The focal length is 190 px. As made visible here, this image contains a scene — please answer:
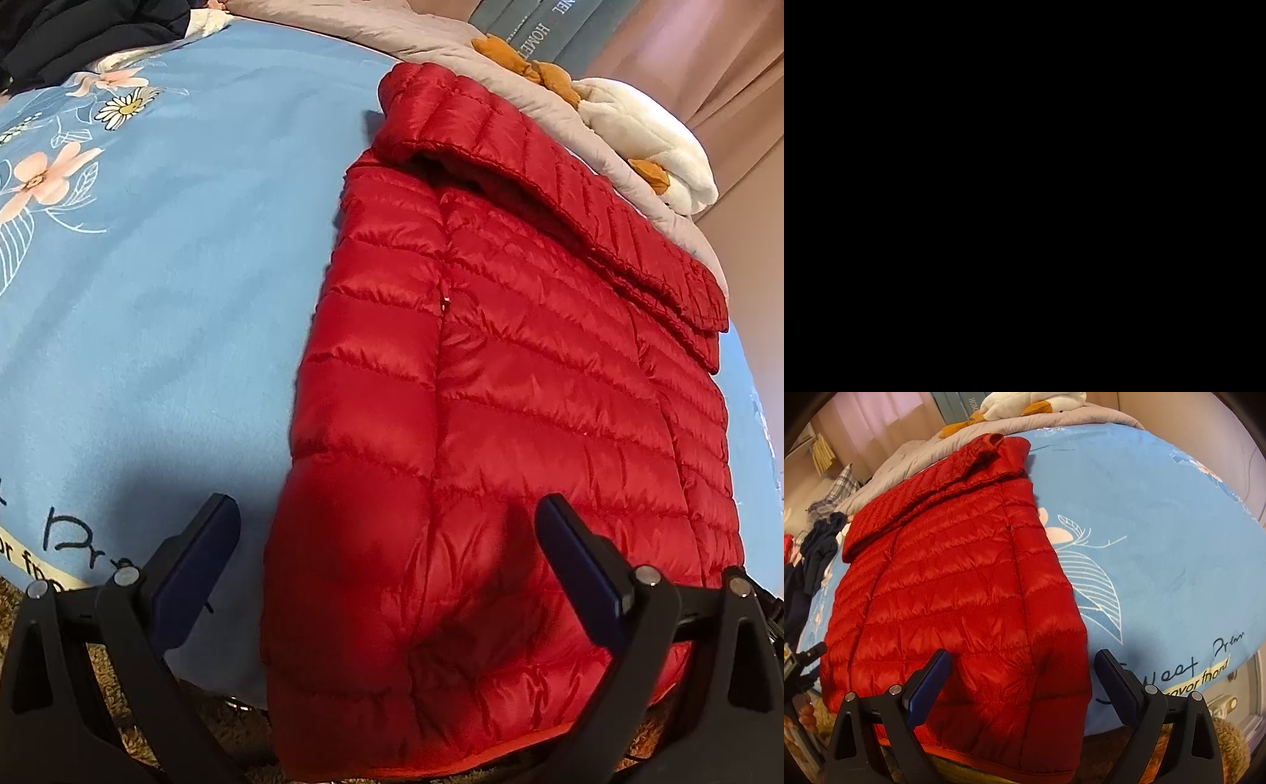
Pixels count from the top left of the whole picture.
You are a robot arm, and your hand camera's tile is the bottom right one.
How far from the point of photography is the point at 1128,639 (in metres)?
0.111

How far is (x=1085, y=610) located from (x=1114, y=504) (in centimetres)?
14.0

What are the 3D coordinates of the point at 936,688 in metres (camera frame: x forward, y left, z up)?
(0.085, 0.048, -0.049)

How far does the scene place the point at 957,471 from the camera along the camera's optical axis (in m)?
0.205

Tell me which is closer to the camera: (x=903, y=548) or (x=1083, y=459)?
(x=903, y=548)

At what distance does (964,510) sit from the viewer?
0.637 ft

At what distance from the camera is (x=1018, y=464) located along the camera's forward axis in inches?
8.08

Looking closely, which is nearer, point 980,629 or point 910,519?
point 980,629

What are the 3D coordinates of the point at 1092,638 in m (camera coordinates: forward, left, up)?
(0.118, -0.046, -0.026)

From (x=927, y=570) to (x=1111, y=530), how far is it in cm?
18.3

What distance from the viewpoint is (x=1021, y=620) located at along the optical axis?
0.119 meters

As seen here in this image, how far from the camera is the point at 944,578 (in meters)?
0.151

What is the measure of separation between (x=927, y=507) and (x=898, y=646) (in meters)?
0.204

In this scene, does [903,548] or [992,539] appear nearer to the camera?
[992,539]

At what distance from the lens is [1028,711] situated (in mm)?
93

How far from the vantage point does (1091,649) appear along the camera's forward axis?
116mm

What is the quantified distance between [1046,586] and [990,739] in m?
0.107
